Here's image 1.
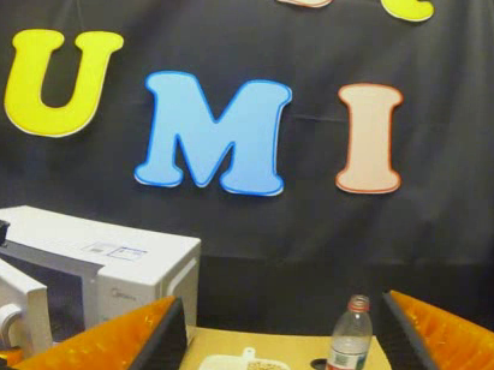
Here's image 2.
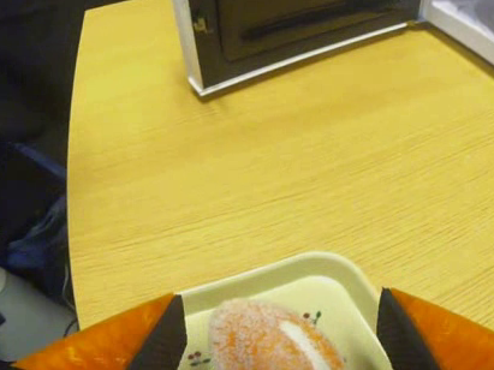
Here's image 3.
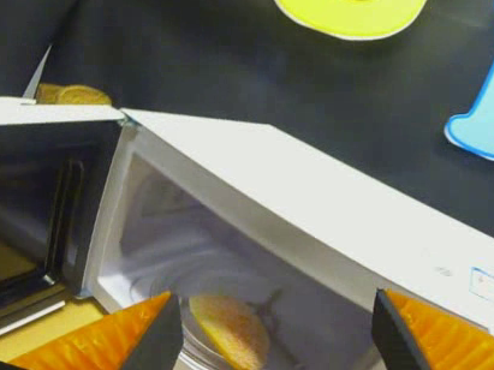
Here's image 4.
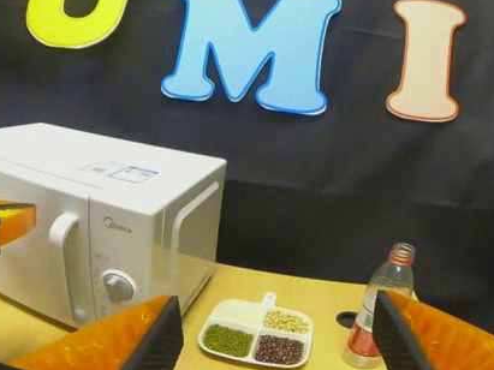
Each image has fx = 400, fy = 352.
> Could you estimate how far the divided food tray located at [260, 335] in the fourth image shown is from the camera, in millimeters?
approximately 503 mm
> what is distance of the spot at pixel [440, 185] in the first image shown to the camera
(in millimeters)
approximately 822 mm
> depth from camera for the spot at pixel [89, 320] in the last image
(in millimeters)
approximately 427 mm
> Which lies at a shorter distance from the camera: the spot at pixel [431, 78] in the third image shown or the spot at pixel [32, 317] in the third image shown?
the spot at pixel [32, 317] in the third image shown
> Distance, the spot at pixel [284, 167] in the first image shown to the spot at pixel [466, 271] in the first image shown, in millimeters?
approximately 537 mm
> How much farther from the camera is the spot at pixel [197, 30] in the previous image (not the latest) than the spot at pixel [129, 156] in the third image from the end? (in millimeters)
382 mm
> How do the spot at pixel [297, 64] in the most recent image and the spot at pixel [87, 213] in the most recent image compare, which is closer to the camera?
the spot at pixel [87, 213] in the most recent image
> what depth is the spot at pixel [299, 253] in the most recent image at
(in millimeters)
approximately 789 mm
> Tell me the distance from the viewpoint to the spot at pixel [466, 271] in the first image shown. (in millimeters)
approximately 808 mm
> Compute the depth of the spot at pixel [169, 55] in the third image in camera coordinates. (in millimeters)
approximately 730 mm
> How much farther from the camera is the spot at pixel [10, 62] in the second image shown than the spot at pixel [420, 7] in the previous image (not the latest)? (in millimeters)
442 mm
